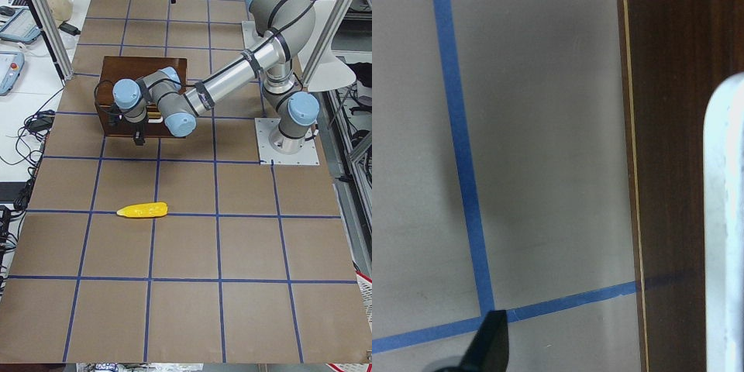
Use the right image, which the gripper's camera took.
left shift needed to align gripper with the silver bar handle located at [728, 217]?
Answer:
no
